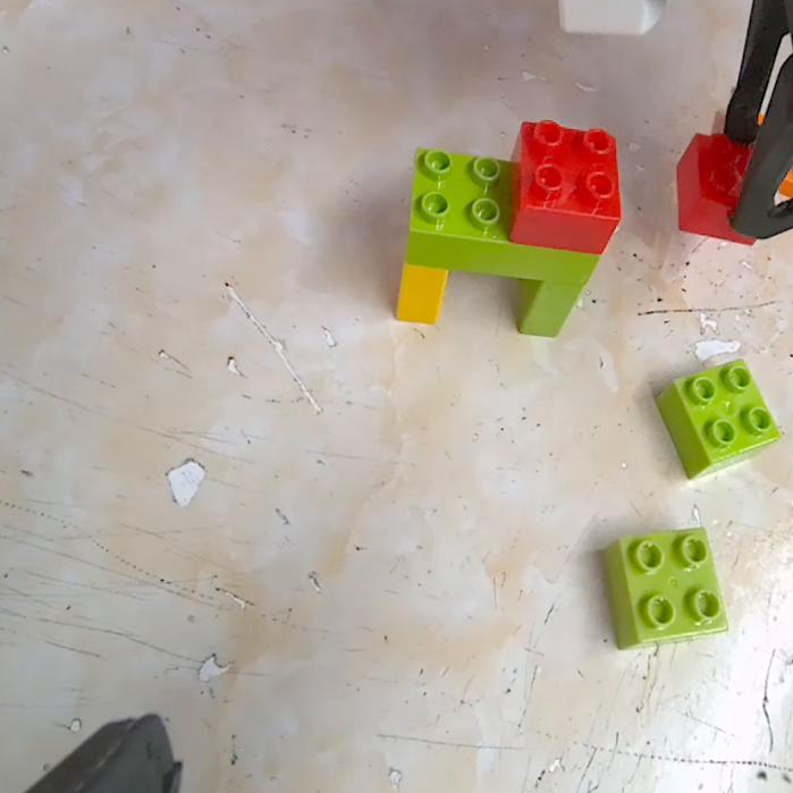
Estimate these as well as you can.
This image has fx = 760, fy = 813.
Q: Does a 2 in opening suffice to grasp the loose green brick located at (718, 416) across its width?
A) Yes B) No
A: A)
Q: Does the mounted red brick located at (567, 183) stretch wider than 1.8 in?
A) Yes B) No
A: B)
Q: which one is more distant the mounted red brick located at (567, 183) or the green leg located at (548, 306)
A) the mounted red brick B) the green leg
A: B)
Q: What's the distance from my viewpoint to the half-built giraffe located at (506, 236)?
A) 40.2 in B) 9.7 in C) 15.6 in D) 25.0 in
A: B)
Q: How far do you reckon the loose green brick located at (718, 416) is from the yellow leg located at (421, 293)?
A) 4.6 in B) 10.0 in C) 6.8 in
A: A)
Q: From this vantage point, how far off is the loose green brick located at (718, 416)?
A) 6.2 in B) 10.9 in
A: B)
